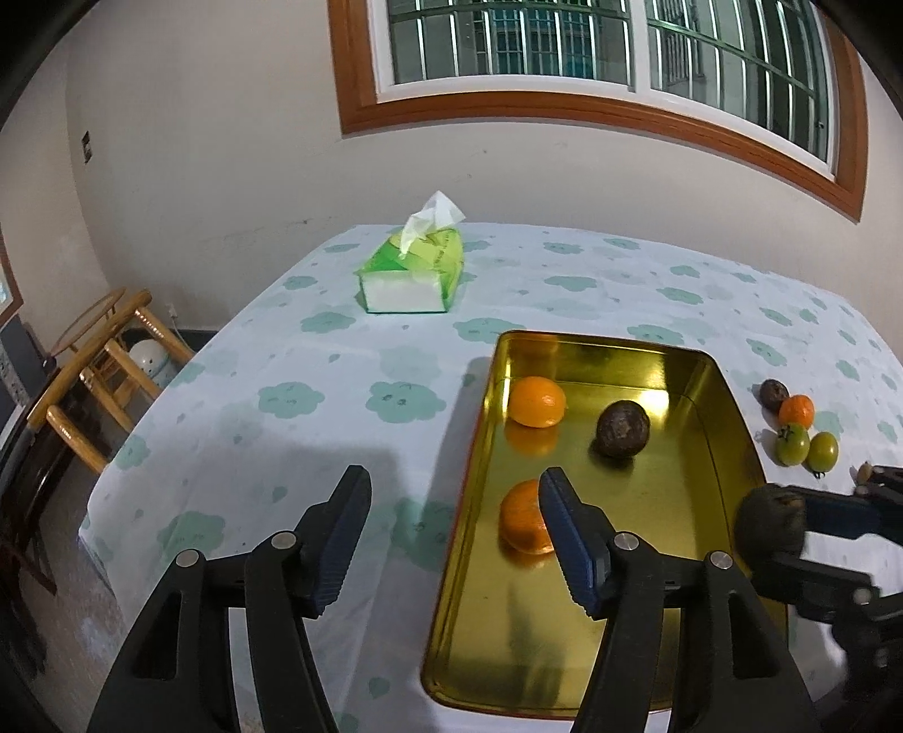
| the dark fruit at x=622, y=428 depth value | 208 mm |
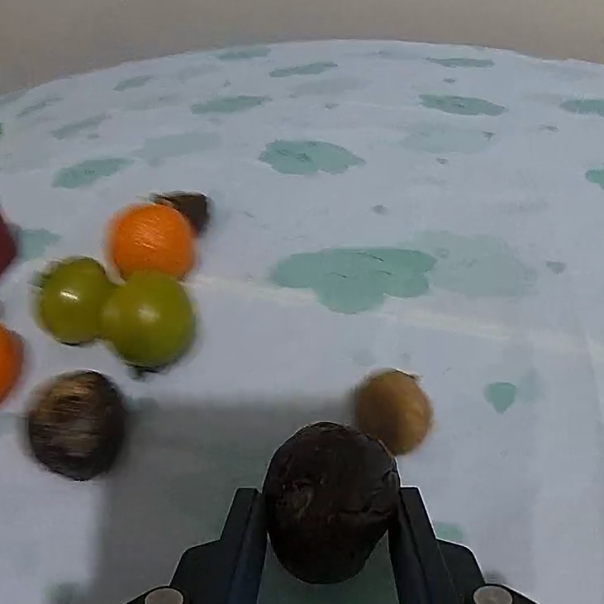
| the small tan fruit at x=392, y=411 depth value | 148 mm |
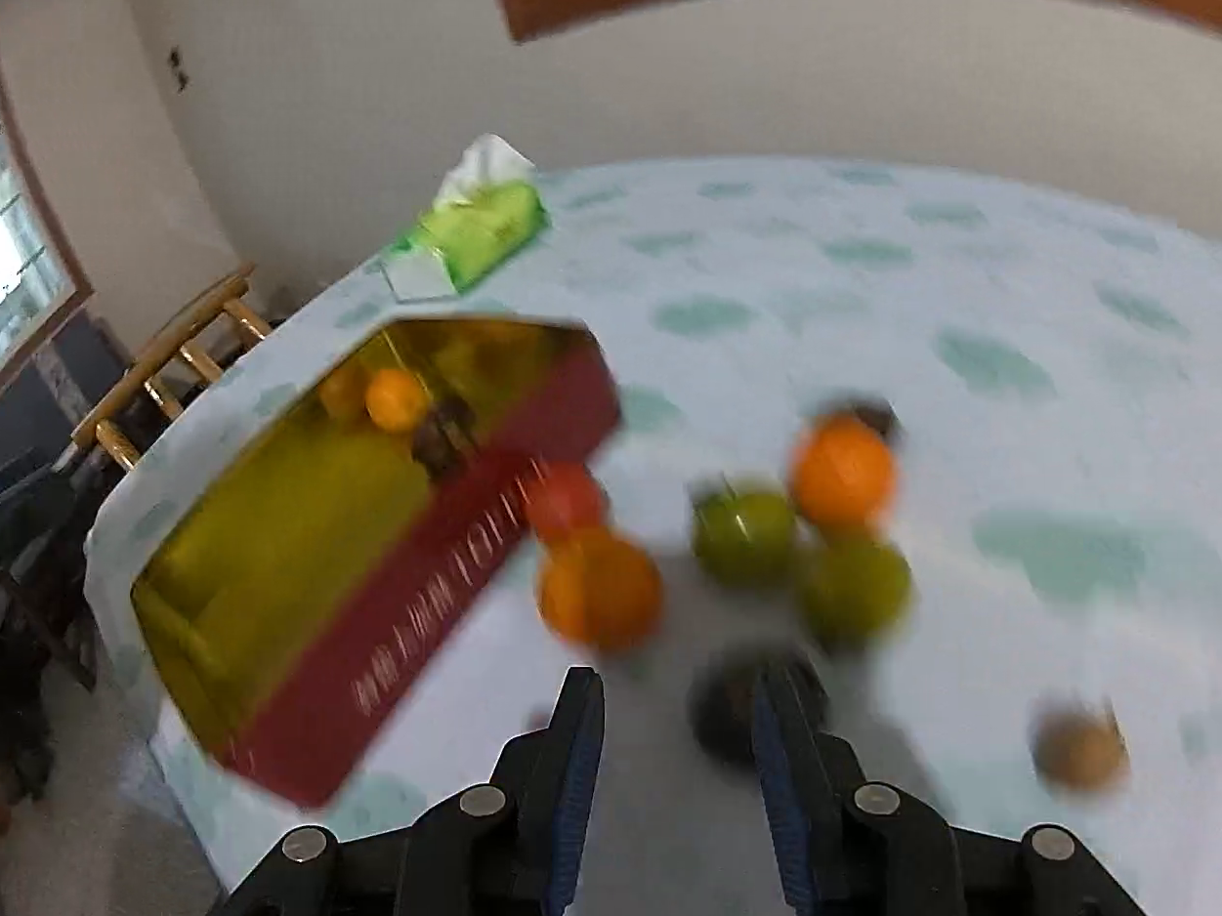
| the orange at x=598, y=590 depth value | 186 mm |
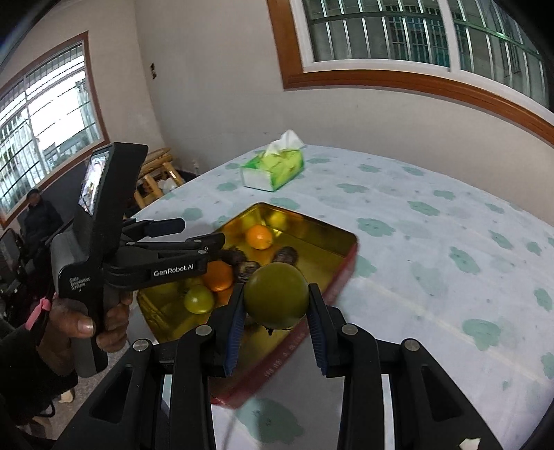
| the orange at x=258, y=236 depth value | 305 mm |
